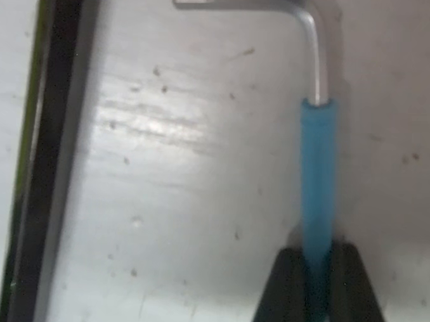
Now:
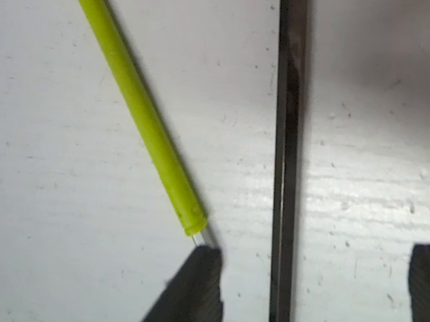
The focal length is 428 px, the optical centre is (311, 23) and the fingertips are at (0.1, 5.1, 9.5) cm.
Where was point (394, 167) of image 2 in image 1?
[221, 174]
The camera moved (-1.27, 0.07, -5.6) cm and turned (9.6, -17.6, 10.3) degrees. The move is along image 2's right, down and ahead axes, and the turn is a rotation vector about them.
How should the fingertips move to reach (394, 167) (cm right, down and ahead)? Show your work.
In image 1: (221, 174)
Lens distortion: small
Without the rotation = (221, 174) rotated by (-9.6, 17.6, -10.3) degrees = (389, 262)
Parallax in y = 262 - 167 = 95 px
Pixels from centre = 262 - 23 = 239 px
Depth = (focal length * move down - pixels from centre * move ahead) / parallax = (428 * 0.07 - 239 * (-5.6)) / 95 = (29.96 - (-1338.4)) / 95 = 1368.36 / 95 = 14.4 cm
Right of the camera ~ 2.8 cm
Down from the camera ~ 4.5 cm
From the fingertips = (right, down, depth) - fingertips = (2.8, 4.5, 14.4) - (0.1, 5.1, 9.5) = (2.7, -0.6, 4.9) cm
Would the fingertips close on that exact spot? no
